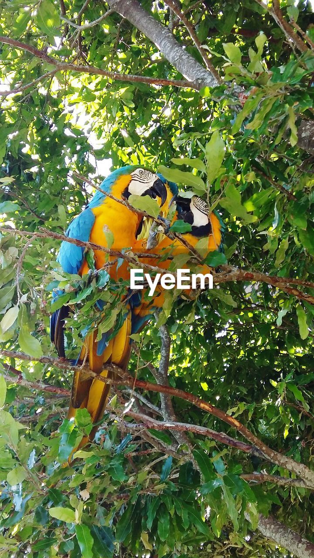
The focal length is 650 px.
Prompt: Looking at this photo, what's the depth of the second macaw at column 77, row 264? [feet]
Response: around 5.7 feet

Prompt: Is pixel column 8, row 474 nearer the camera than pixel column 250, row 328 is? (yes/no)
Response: yes

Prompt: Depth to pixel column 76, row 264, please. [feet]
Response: around 5.7 feet

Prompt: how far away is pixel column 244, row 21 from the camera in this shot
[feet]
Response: around 6.0 feet

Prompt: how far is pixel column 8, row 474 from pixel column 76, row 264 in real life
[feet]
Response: around 1.9 feet

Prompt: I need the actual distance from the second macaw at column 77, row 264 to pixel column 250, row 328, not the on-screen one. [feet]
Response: around 1.9 feet

